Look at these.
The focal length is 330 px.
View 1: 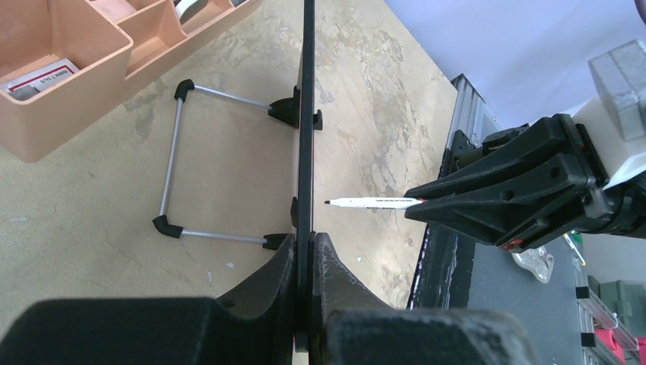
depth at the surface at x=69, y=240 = 9 inches
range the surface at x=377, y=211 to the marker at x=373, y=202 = 7 inches
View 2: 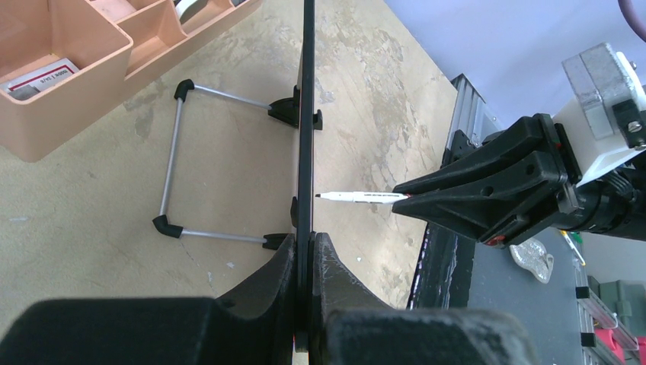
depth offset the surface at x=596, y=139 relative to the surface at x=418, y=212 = -3 inches
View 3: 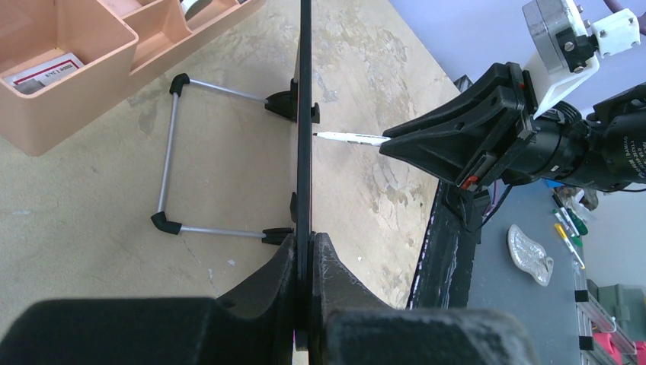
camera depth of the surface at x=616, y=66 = 26 inches
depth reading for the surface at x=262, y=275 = 4 inches
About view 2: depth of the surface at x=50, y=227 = 9 inches
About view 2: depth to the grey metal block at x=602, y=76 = 7 inches
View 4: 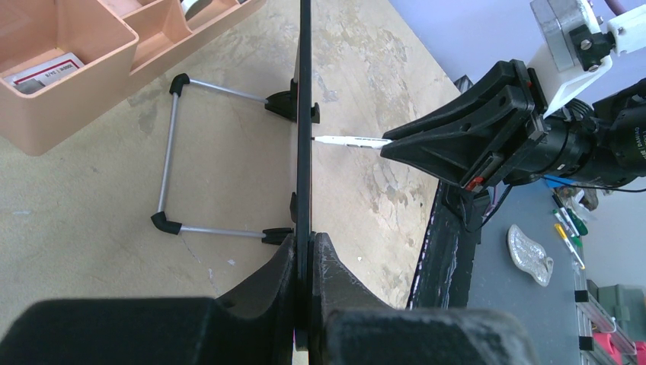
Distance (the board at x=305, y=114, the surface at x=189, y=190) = 8 inches
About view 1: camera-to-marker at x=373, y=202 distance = 11 inches
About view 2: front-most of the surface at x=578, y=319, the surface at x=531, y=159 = The surface at x=531, y=159
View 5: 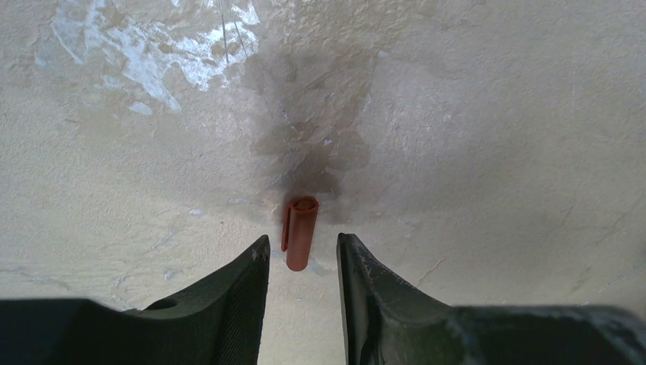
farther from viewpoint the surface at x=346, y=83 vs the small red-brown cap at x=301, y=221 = The small red-brown cap at x=301, y=221
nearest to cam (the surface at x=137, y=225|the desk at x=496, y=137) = The desk at x=496, y=137
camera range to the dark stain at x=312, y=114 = 5 inches
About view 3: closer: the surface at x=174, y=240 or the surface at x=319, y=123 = The surface at x=174, y=240
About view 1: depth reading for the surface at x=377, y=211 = 18 inches
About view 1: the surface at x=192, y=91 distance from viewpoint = 14 inches
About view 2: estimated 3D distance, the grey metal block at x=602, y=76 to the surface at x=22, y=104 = 13 inches
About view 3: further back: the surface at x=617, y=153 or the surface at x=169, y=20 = The surface at x=169, y=20
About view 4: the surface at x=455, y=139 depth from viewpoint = 11 inches
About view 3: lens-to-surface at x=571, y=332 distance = 27 inches
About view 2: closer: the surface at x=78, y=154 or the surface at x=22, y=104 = The surface at x=22, y=104
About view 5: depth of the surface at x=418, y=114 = 5 inches
